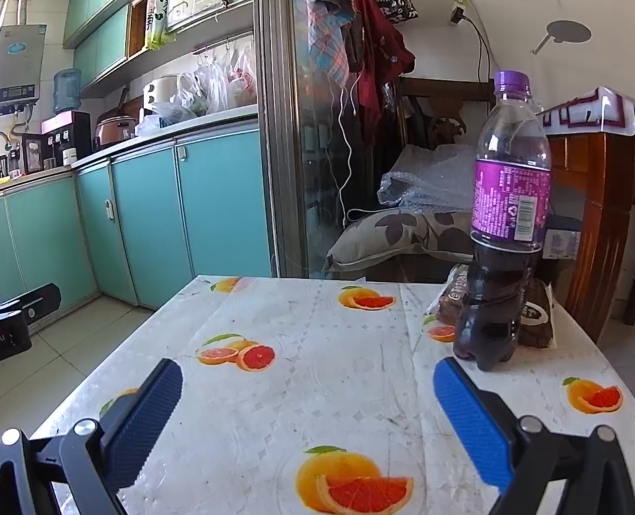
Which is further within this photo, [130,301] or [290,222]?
[130,301]

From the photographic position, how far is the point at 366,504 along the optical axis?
13.6 cm

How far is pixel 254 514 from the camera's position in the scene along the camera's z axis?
13.0 cm

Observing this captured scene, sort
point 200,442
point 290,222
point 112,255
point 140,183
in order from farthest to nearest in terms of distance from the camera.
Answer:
point 112,255
point 140,183
point 290,222
point 200,442

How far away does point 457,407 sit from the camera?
89mm

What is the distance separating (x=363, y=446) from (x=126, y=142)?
4.043 ft

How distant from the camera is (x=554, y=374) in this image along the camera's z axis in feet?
0.702

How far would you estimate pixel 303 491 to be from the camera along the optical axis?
0.147 meters

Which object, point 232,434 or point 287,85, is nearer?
point 232,434

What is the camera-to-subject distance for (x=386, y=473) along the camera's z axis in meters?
0.157

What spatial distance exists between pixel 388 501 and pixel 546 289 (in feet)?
1.088

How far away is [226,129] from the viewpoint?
827 mm

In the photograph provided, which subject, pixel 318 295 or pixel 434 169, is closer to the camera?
pixel 318 295

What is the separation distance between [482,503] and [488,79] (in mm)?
1288

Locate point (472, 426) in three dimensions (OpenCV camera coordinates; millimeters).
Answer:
(49, 52, 77)

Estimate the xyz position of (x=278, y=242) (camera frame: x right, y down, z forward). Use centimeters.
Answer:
(-7.6, -3.0, 60.3)

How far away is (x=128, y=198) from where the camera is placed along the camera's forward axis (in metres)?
1.077

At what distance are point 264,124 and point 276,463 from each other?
53.6 cm

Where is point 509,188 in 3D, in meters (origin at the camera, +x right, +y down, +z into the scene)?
(0.137, -0.050, 0.186)

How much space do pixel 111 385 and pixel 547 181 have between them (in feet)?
1.338

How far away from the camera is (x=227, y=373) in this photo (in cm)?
25.6

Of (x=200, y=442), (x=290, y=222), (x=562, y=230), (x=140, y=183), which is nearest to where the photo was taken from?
(x=200, y=442)

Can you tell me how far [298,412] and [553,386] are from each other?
0.757ft
